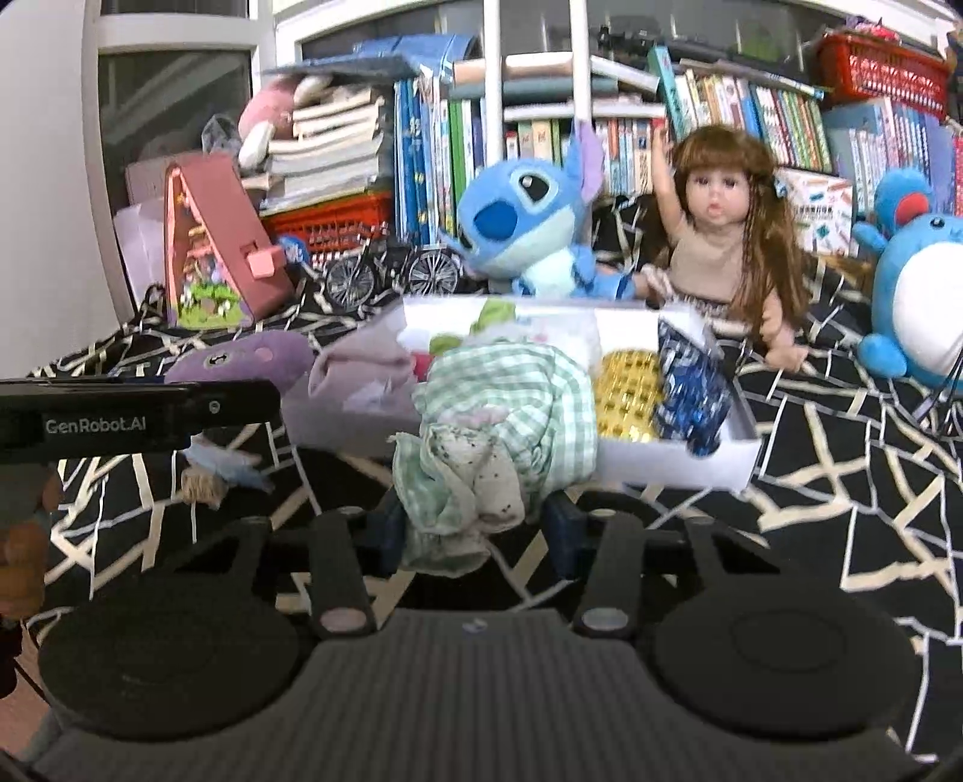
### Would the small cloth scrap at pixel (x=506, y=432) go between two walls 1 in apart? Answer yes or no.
no

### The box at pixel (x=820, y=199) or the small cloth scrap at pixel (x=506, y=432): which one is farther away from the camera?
the box

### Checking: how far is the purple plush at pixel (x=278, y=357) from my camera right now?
I'd say 19.5 cm.

